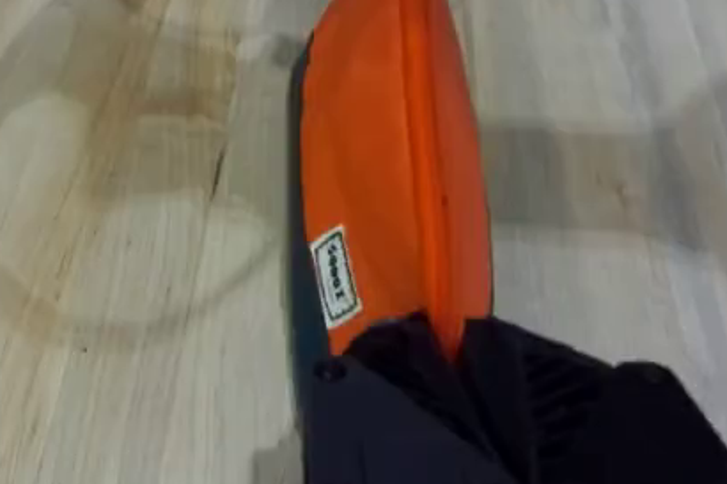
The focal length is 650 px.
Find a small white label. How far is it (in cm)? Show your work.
Location: (337, 277)
Edge pixels: (326, 233), (345, 323)
Apparent span = sqrt((345 - 326)**2 + (323 - 233)**2) = 92 px
Actual span ~ 3.3 cm
Distance from the camera = focal length * actual span / apparent span = 650 * 3.3 / 92 = 23.3 cm
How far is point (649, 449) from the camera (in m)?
0.121
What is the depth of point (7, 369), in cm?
26.2
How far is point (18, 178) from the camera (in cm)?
30.7
